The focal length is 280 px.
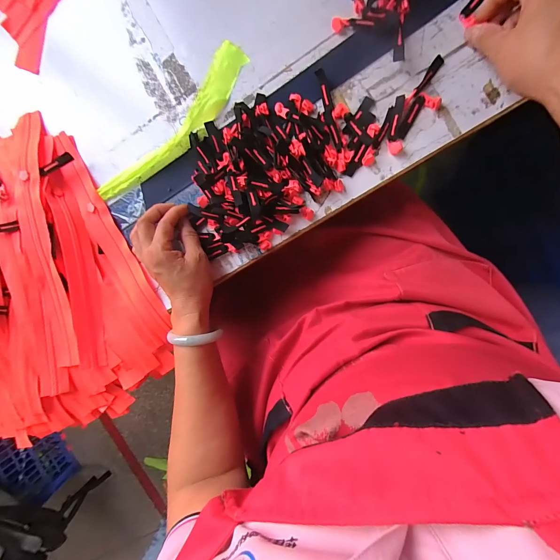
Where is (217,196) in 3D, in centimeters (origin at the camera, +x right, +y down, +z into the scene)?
(-7.9, -10.6, 35.7)

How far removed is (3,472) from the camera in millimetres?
1037

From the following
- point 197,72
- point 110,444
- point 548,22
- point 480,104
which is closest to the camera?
point 548,22

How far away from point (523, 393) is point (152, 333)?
39.8cm

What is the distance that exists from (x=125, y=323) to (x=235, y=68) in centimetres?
35.9

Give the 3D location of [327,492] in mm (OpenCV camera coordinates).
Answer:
(31, 139, 184)

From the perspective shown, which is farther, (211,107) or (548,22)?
(211,107)

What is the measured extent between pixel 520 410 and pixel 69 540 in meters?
1.741

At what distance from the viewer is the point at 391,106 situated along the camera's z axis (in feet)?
1.077

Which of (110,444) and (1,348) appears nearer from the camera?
(1,348)

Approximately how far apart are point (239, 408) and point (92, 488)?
1299mm

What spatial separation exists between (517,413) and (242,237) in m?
0.290

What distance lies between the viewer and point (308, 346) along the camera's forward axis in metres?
0.361

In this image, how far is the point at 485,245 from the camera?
2.207ft

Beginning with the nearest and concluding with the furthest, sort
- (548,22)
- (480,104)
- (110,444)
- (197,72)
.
(548,22), (480,104), (197,72), (110,444)

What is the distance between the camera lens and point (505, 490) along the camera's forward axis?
0.139m

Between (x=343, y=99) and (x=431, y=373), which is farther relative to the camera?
(x=343, y=99)

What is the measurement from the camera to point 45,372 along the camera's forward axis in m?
0.391

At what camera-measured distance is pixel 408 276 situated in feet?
1.180

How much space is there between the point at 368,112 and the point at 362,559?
39.2 centimetres

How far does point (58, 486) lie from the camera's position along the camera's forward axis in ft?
3.815

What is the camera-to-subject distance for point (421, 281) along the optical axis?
1.161 feet

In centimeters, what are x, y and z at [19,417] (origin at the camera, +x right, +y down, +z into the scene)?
(-38.3, 20.3, 41.5)
